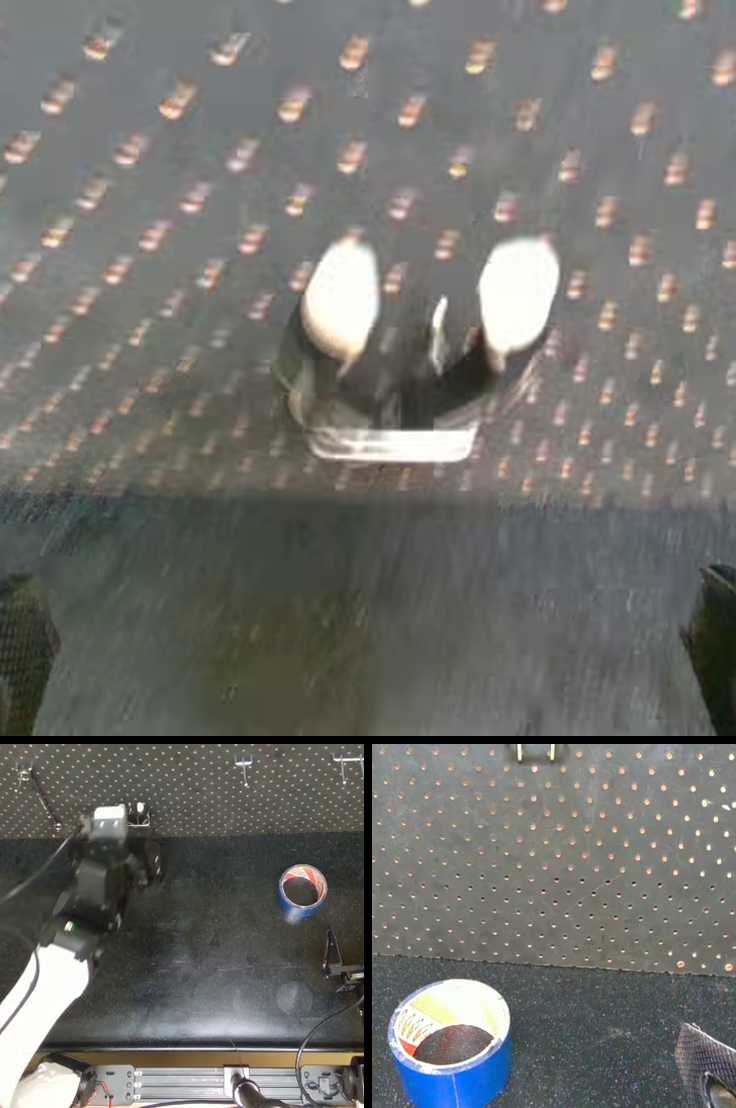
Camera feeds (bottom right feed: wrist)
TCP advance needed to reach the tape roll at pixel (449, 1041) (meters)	0.13
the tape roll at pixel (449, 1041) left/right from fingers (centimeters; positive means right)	-7
